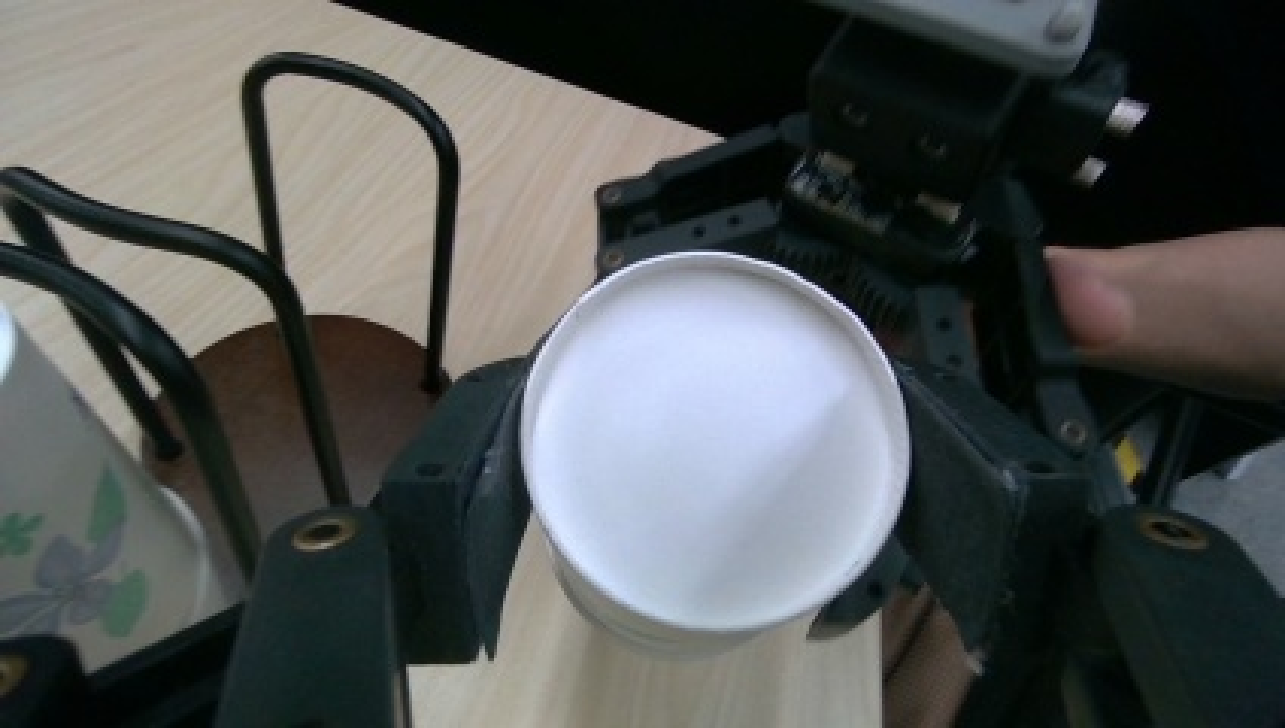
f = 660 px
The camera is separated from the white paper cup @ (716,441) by 8.5 centimetres.
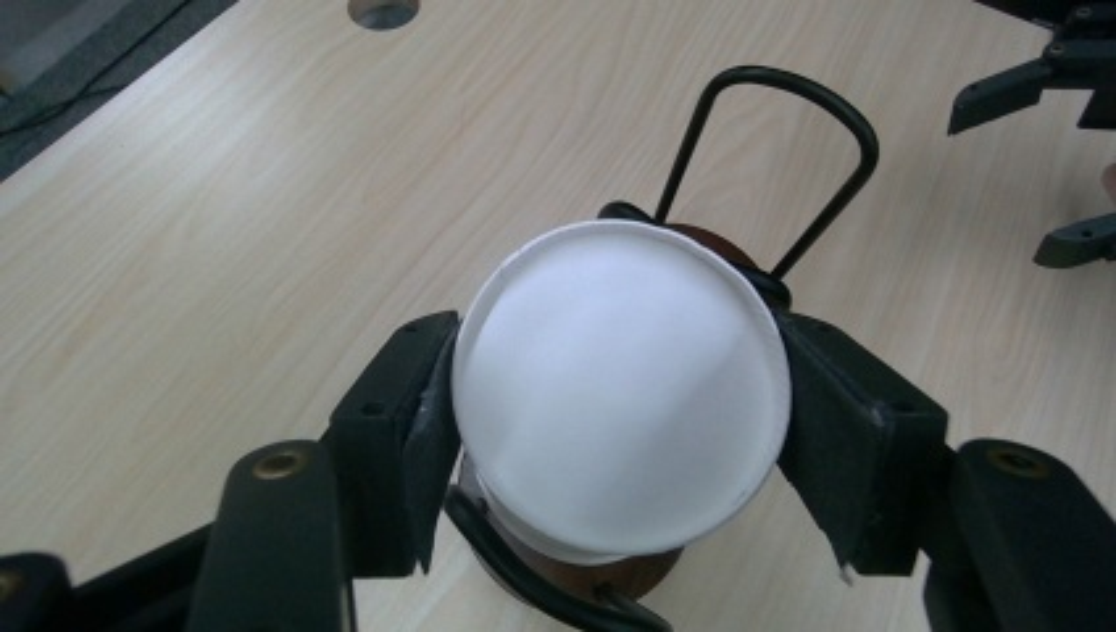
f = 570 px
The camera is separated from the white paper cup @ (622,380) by 8.6 centimetres.
